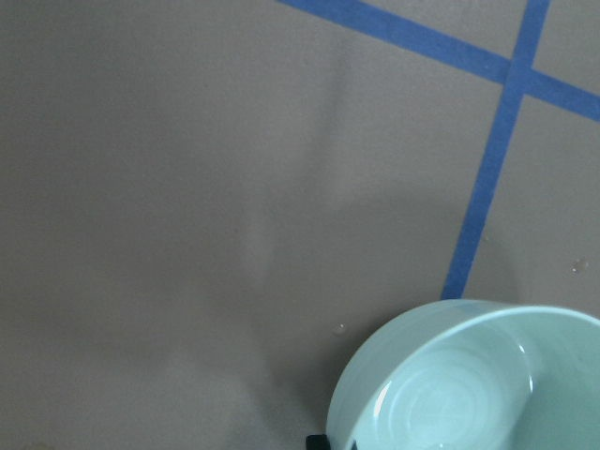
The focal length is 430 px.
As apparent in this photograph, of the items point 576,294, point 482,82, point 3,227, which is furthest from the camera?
point 576,294

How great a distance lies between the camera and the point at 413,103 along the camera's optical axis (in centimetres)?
16.3

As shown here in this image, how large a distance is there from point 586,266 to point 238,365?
0.16m

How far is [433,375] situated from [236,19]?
0.15m

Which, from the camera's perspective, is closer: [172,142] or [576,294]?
[172,142]

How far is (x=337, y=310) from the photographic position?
0.562 feet

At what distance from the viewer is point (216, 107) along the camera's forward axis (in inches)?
5.87

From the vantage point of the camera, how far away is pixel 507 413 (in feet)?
0.62

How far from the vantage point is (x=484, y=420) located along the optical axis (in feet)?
0.61

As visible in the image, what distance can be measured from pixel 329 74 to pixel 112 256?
3.94 inches

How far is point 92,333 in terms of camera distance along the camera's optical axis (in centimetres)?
15.6

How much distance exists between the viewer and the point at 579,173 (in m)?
0.18

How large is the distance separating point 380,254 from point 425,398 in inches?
2.56

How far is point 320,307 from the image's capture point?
169 millimetres

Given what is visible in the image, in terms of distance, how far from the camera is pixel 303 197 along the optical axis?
0.16 m

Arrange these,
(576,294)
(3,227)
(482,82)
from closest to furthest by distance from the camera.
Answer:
1. (3,227)
2. (482,82)
3. (576,294)

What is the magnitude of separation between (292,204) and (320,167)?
1.7cm

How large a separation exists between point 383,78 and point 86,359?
148mm

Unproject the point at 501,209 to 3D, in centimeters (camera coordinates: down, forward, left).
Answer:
(-0.7, 17.8, -8.2)

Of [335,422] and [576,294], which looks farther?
[576,294]

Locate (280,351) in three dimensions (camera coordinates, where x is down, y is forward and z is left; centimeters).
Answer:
(4.8, 16.8, 0.7)

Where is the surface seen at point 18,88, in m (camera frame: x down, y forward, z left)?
(-0.044, 0.137, 0.089)

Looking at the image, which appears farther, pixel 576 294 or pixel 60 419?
pixel 576 294
